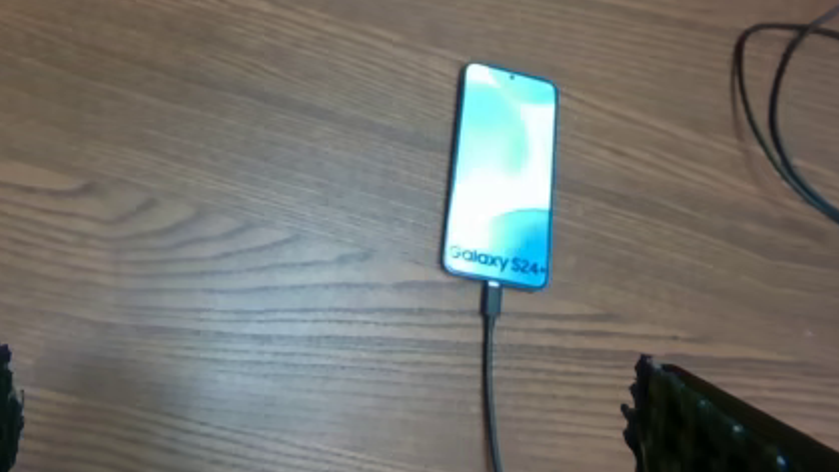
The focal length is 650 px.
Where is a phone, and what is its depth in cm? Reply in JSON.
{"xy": [509, 101], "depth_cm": 47.4}
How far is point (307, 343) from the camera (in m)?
0.400
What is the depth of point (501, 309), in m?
0.434
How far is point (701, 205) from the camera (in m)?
0.495
